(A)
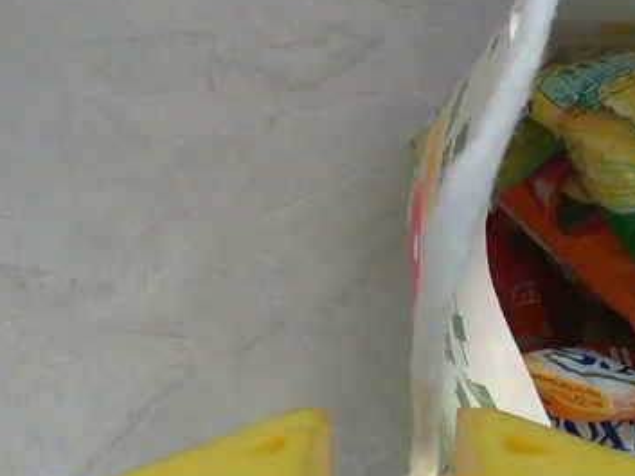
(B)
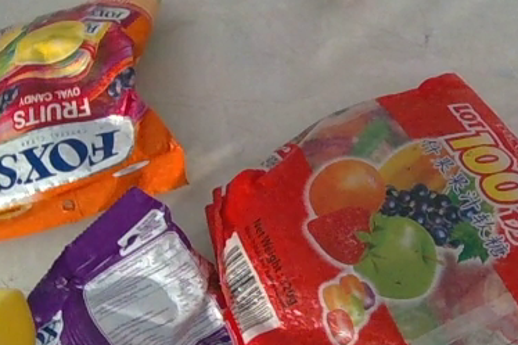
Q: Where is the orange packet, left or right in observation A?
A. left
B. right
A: B
